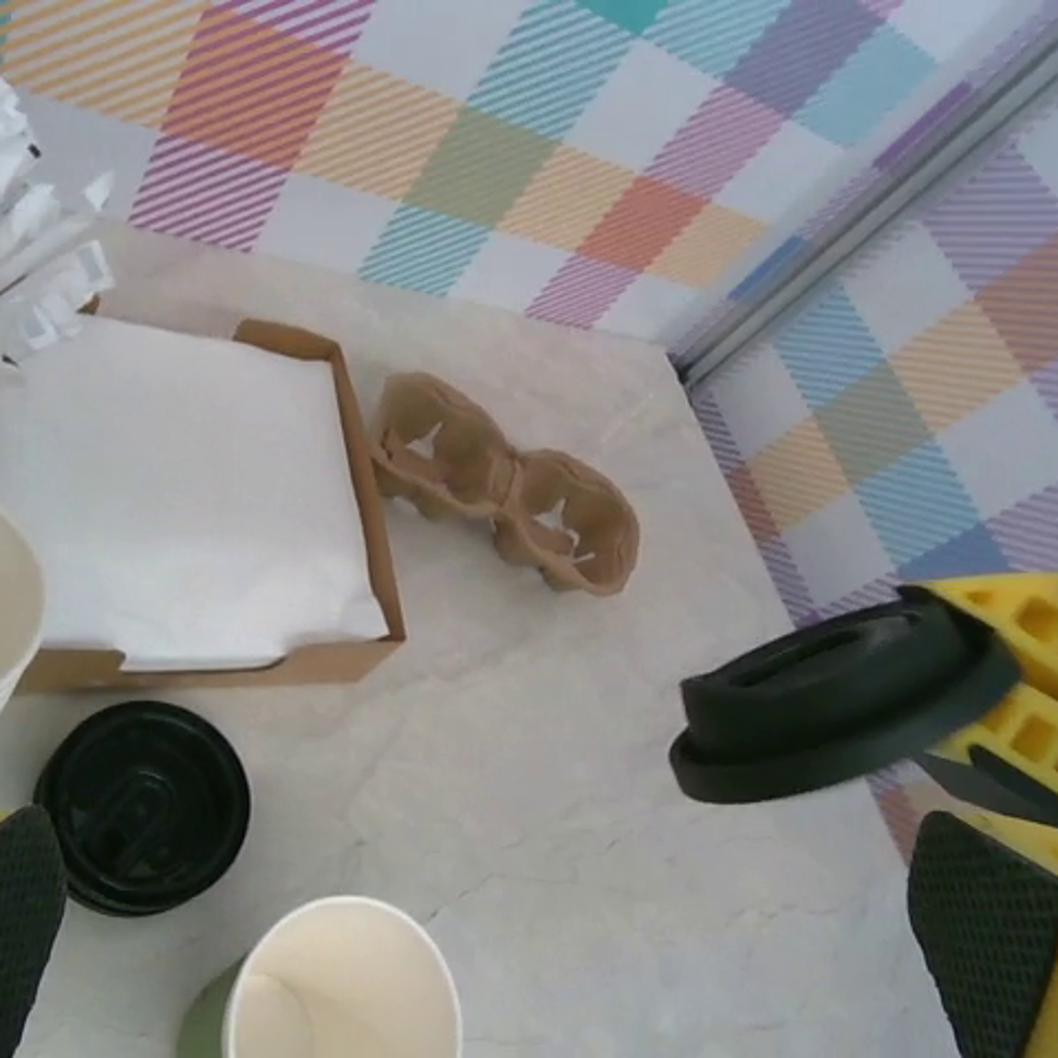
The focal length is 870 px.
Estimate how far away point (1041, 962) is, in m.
0.074
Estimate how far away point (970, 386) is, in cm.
74.7
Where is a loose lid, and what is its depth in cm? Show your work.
Pixel: (137, 805)
Opposite edges: (108, 707), (184, 903)
Size in the image = sqrt((184 - 108)^2 + (903 - 707)^2) = 210 px
Physical size: about 8.9 cm
Depth = focal length * physical size / size in the image = 870 * 8.9 / 210 = 36.9 cm
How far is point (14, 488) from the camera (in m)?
0.399
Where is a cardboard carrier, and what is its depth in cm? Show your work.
Pixel: (503, 479)
Opposite edges: (378, 418), (635, 559)
Size in the image = sqrt((635 - 378)^2 + (559 - 418)^2) = 293 px
Physical size: about 20.6 cm
Depth = focal length * physical size / size in the image = 870 * 20.6 / 293 = 61.2 cm
